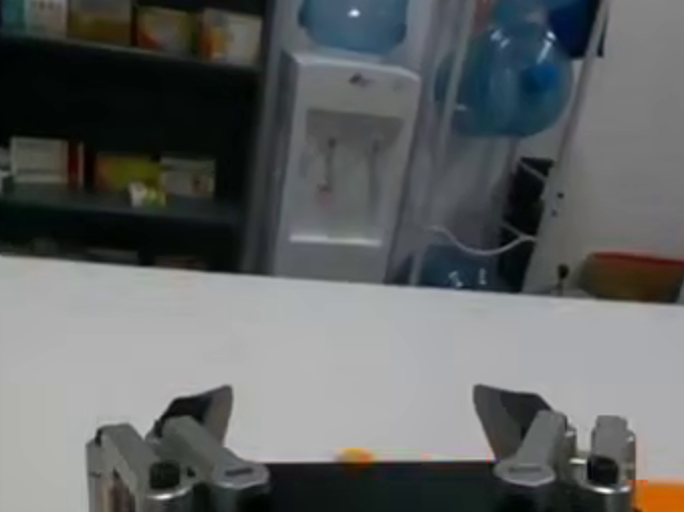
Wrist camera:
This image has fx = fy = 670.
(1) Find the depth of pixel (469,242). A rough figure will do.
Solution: ~208 centimeters
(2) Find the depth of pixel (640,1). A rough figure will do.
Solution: ~191 centimeters
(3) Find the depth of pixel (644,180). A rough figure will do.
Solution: ~214 centimeters
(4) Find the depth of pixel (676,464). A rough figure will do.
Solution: ~43 centimeters
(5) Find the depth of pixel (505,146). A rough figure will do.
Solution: ~200 centimeters
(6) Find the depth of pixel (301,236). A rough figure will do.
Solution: ~161 centimeters
